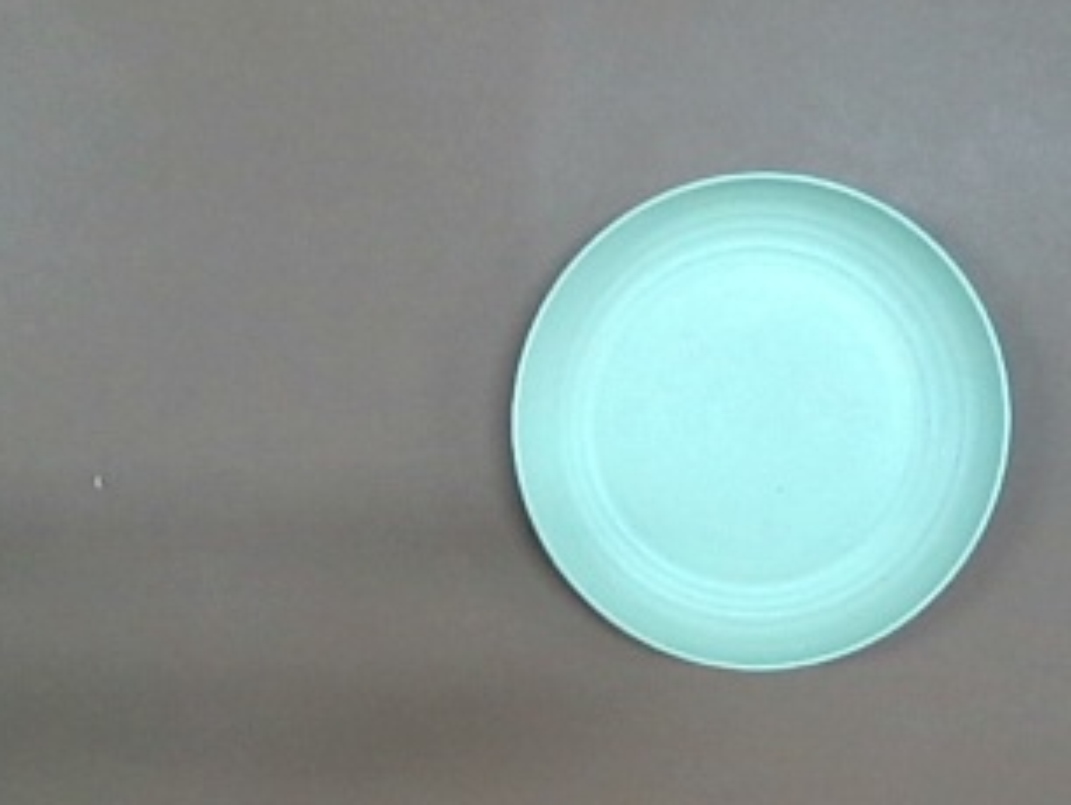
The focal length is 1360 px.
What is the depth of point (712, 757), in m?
0.655
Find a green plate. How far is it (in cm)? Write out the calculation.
Location: (764, 383)
Edges: (583, 597), (935, 246)
Size in the image = √((935 - 583)² + (597 - 246)²) = 497 px
True size ≈ 22.3 cm
Distance from the camera = focal length × true size / size in the image = 1360 × 22.3 / 497 = 61.0 cm
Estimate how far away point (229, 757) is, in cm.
66.3
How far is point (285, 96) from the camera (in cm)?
61.2
